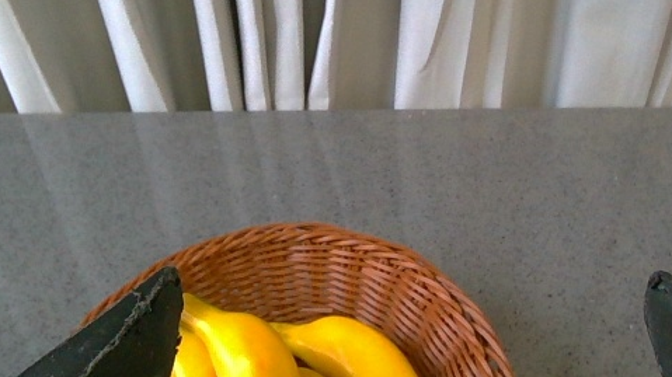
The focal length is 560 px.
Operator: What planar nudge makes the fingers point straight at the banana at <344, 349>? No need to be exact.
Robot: To point right at the banana at <344, 349>, I need to shift 2 centimetres left and 18 centimetres down.
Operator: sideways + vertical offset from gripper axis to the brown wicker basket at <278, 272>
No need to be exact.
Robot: The in-plane displacement from the gripper axis to the brown wicker basket at <278, 272> amounts to 7 centimetres left and 18 centimetres down.
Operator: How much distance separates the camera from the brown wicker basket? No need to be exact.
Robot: In camera coordinates, the brown wicker basket has a depth of 37 centimetres.
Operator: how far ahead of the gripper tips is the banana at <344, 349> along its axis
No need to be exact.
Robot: The approach depth from the fingertips to the banana at <344, 349> is about 14 centimetres.
